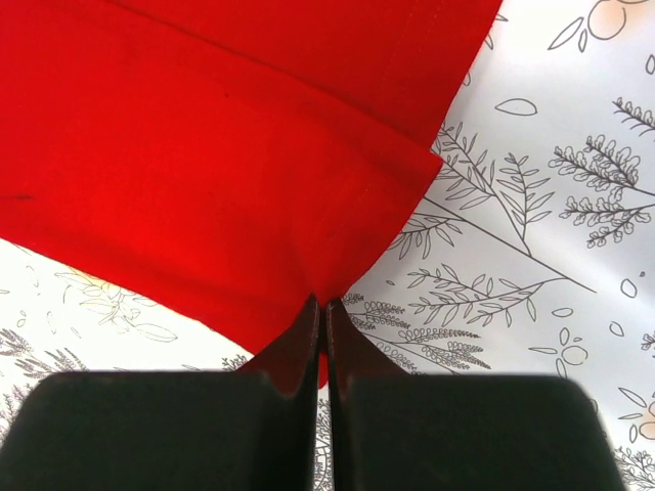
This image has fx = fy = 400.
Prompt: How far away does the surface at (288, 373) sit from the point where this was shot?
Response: Relative to the camera, the surface at (288, 373) sits at a depth of 0.076 m.

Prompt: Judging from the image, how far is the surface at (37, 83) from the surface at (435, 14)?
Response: A straight line from the surface at (37, 83) to the surface at (435, 14) would be 0.142 m long.

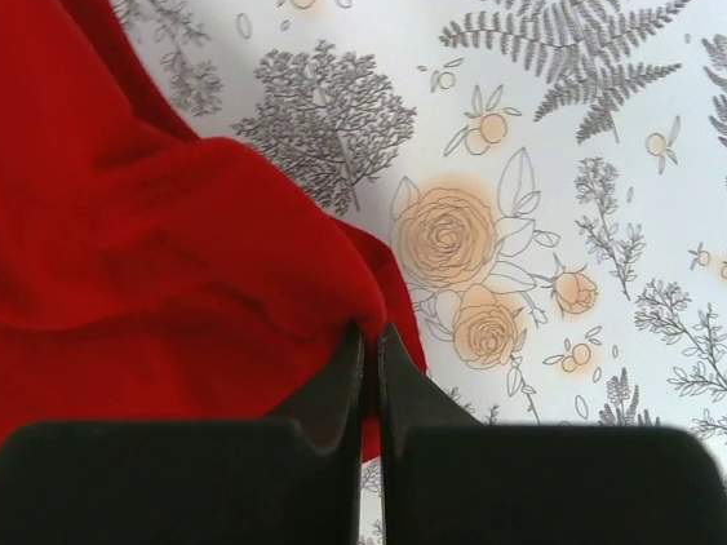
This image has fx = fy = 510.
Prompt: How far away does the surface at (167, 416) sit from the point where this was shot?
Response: Relative to the camera, the surface at (167, 416) sits at a depth of 0.169 m.

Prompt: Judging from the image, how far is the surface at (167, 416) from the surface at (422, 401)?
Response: A straight line from the surface at (167, 416) to the surface at (422, 401) would be 0.114 m long.

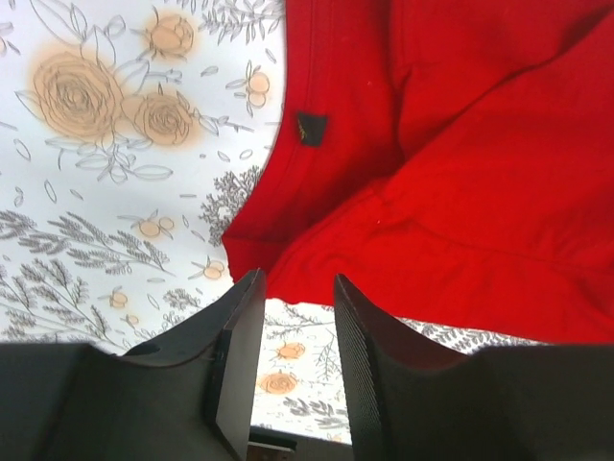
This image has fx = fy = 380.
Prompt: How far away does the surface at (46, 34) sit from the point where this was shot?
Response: Relative to the camera, the surface at (46, 34) sits at a depth of 0.168 m.

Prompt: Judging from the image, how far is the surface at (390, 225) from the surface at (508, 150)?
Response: A straight line from the surface at (390, 225) to the surface at (508, 150) would be 0.074 m long.

